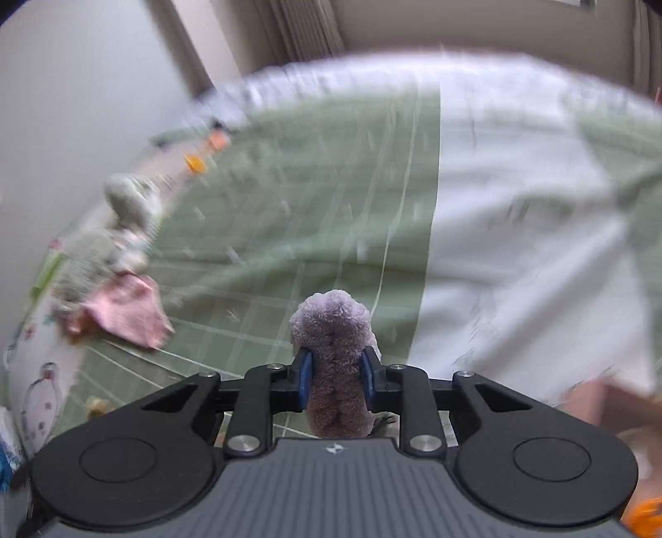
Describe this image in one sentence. A black and grey gripper with blue-edged fingers is over a bed with a green and white patterned cover, with some soft toys lying along the left side by the wall.
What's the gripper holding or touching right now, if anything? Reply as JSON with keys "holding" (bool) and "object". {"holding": true, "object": "fluffy pale purple fabric item"}
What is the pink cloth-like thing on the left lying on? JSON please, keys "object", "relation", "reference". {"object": "pink cloth-like thing", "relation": "on", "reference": "bed"}
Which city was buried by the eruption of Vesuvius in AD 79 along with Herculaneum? Pompeii was buried along with Herculaneum.
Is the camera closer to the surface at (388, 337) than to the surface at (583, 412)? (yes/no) no
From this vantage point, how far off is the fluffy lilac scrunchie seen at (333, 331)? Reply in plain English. In this image, the depth of the fluffy lilac scrunchie seen at (333, 331) is roughly 12.5 centimeters.
